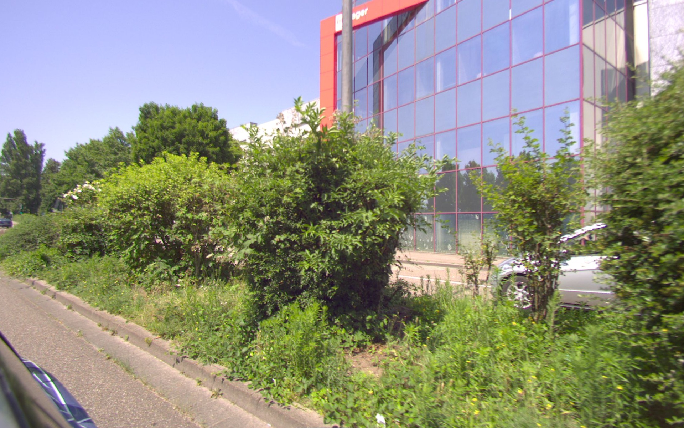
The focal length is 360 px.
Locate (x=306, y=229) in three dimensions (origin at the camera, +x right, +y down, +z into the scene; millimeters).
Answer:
(-289, 159, 3428)

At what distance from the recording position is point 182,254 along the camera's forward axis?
20.7 ft

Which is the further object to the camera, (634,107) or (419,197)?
(419,197)

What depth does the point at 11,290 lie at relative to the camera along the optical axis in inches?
308

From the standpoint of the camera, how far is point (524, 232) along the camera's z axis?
344cm

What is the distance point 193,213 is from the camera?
591cm

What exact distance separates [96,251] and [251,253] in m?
5.50

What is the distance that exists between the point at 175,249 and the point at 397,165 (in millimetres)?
4747

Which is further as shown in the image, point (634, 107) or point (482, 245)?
point (482, 245)

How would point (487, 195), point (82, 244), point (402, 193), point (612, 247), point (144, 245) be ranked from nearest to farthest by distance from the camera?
point (612, 247) < point (402, 193) < point (487, 195) < point (144, 245) < point (82, 244)

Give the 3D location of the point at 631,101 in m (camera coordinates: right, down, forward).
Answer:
(1.93, -0.71, 2.33)

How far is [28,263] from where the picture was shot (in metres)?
8.65

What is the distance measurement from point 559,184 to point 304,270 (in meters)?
9.56

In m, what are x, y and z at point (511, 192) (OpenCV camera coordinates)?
(1.80, -0.21, 3.67)

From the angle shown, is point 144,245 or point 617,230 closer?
point 617,230

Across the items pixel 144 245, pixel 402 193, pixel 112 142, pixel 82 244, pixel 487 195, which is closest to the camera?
pixel 402 193

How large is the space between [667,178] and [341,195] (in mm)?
2194

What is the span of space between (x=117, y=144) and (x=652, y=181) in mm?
54720

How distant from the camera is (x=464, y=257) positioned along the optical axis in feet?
12.3

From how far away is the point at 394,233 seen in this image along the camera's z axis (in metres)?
3.02

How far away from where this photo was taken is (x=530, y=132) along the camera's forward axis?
10.8ft

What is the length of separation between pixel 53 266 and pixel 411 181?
9.49 metres

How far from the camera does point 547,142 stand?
3.27 m
